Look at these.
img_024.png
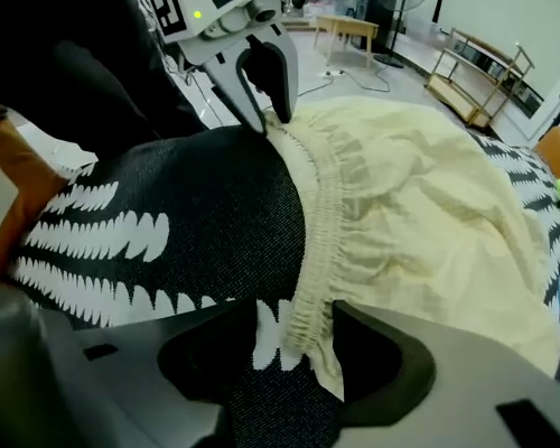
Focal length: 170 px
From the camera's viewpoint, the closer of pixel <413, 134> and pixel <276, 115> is pixel <413, 134>.
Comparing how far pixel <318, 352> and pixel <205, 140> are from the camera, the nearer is pixel <318, 352>.
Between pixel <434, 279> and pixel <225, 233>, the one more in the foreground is pixel <434, 279>.
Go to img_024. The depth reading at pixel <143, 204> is 15 cm.
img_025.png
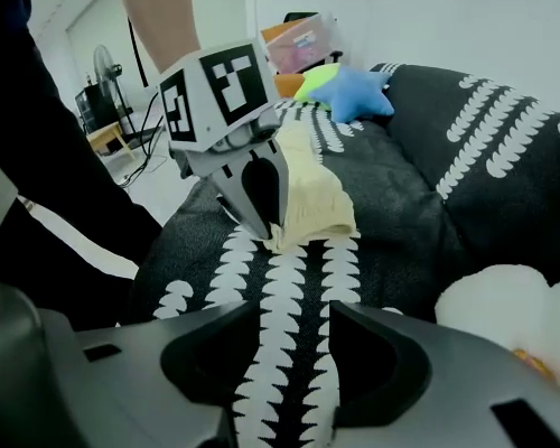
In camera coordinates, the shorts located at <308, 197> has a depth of 22 cm.
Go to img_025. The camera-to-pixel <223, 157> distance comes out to 14 cm.
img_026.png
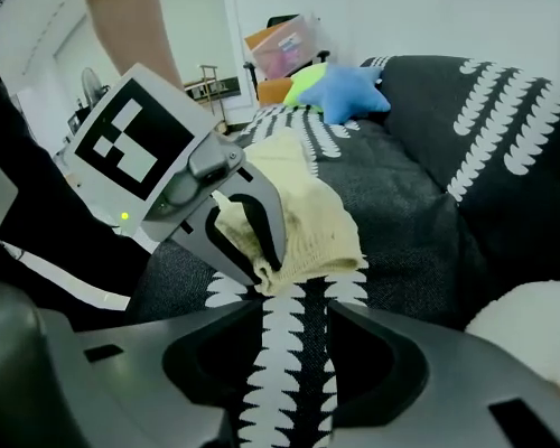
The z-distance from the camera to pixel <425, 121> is 29 cm.
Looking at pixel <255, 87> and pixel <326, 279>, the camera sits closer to pixel <326, 279>.
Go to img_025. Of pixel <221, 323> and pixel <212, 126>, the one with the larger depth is pixel <212, 126>.
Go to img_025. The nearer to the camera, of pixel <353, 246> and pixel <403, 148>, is pixel <353, 246>.
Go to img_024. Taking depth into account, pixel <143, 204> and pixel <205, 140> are 11 cm apart.
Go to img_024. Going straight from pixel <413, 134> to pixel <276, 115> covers 16 cm.
